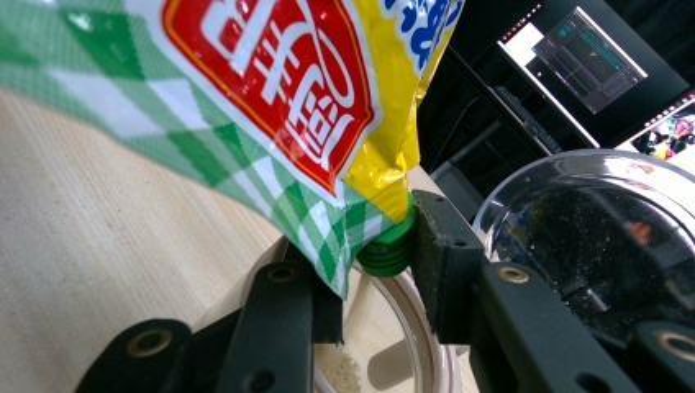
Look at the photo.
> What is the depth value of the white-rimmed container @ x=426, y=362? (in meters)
0.110 metres
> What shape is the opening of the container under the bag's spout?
Round
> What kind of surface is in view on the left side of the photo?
It is a light-coloured surface with a wood-grain look.
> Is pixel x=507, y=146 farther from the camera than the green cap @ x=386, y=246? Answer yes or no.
yes
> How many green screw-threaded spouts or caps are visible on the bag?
One
